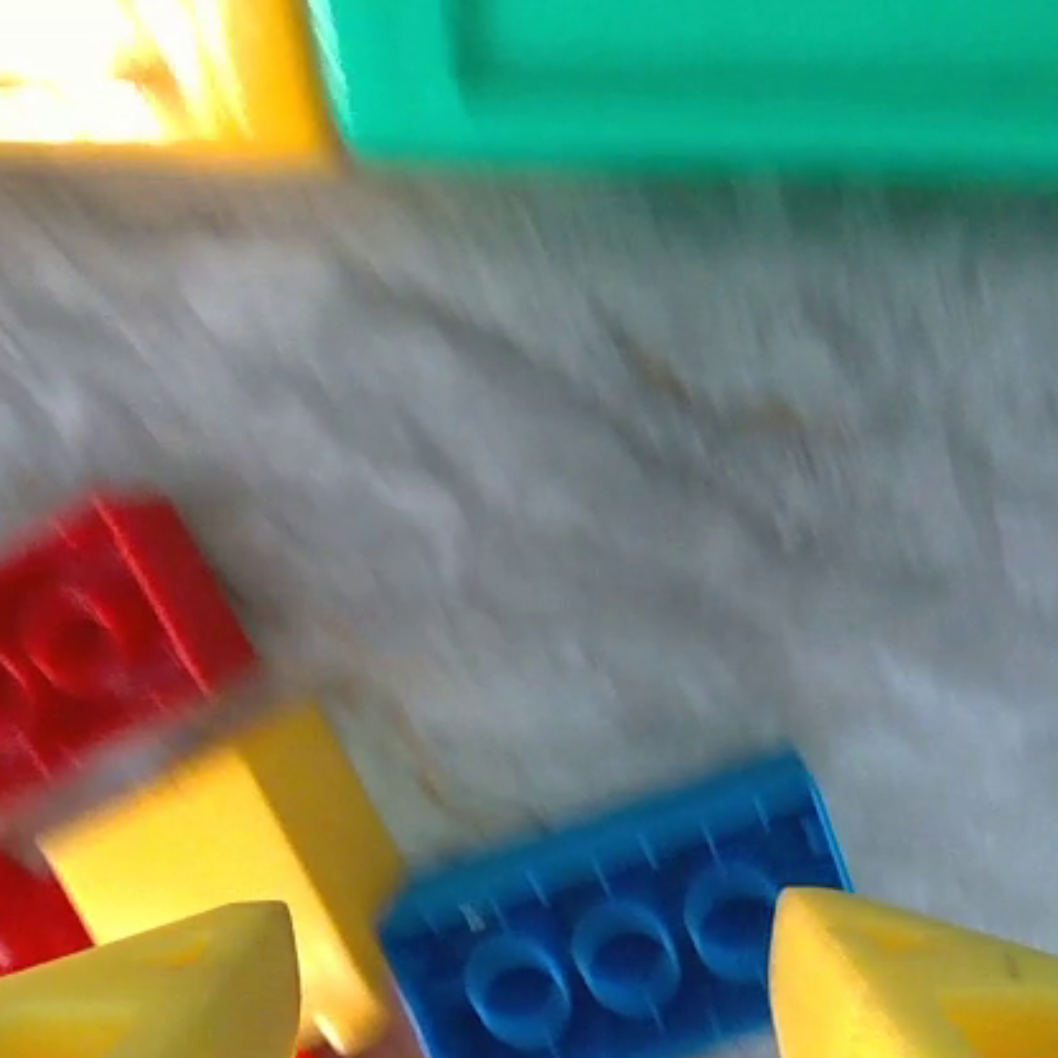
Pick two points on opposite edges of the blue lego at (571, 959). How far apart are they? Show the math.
True span ≈ 6.3 cm
Opposite edges: (413, 1016), (842, 862)
Span in pixels = √((842 - 413)² + (1016 - 862)²) = 456 px
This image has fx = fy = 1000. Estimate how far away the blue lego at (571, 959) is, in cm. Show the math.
Distance from the camera = focal length × true span / span in pixels = 1000 × 6.3 / 456 = 13.8 cm
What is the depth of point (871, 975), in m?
0.072
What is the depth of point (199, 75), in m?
0.113
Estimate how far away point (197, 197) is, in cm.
15.3
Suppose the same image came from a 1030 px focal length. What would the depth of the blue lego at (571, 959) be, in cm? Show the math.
Distance from the camera = focal length × true span / span in pixels = 1030 × 6.3 / 456 = 14.2 cm
